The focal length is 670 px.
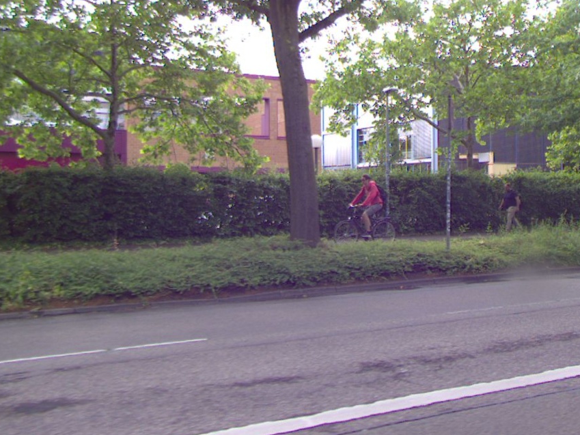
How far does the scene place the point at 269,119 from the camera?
36.5 m

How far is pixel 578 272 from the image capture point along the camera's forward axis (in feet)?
37.8

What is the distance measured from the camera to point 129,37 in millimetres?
18518

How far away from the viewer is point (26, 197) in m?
18.9

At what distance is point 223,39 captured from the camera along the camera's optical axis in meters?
21.3

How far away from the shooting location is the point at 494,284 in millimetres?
10160

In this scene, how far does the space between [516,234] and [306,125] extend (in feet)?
18.7

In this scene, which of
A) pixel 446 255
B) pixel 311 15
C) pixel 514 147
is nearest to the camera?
pixel 446 255

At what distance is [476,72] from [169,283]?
15900 mm

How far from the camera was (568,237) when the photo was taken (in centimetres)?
1426

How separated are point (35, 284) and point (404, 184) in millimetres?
15849

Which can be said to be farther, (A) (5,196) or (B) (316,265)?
(A) (5,196)

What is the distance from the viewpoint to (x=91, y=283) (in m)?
9.83

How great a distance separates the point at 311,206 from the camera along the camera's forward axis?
1258 cm

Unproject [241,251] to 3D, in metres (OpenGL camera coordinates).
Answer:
(-0.77, -0.53, -11.20)

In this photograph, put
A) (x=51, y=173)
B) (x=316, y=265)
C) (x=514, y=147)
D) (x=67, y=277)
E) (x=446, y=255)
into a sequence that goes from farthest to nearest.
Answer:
(x=514, y=147) > (x=51, y=173) > (x=446, y=255) > (x=316, y=265) > (x=67, y=277)

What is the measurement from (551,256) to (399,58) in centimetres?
1233

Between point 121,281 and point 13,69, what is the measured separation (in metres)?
13.8

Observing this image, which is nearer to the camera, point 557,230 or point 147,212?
point 557,230

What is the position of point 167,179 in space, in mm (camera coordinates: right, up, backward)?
(-3398, 1055, -19306)

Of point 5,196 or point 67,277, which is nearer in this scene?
point 67,277

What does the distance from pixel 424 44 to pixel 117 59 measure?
9.96 m

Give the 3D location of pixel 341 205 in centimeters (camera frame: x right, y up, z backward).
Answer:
(168, 38, -2136)
